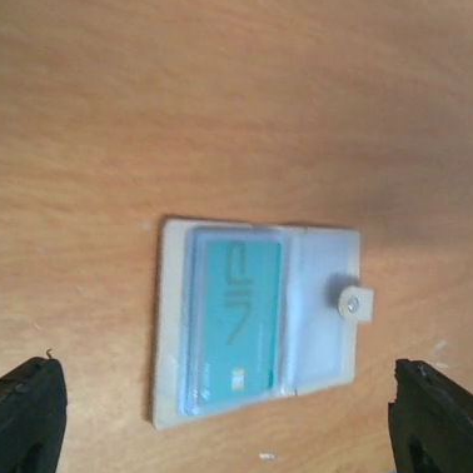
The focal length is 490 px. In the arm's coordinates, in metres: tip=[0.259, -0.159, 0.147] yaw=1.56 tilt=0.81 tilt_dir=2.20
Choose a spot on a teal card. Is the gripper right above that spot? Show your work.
Teal card: pixel (240, 270)
Where the gripper would land: (12, 291)
Gap right in the image: about 0.114 m
Gap up in the image: about 0.002 m
Image right, in the arm's axes = (cos(yaw), sin(yaw)) = (cos(1.56), sin(1.56)) = (0.011, 1.000)
Image up, in the arm's axes = (-sin(yaw), cos(yaw)) = (-1.000, 0.011)
Move = gap right * image right + gap up * image up = 0.114 * (0.011, 1.000) + 0.002 * (-1.000, 0.011) = (-0.001, 0.114) m
New position = tip + move = (0.259, -0.159) + (-0.001, 0.114) = (0.258, -0.045) m
Distance to move = sqrt((-0.001)^2 + 0.114^2) = 0.114 m
Lined up (within 0.02 m)? 0.114 >= 0.02, so no
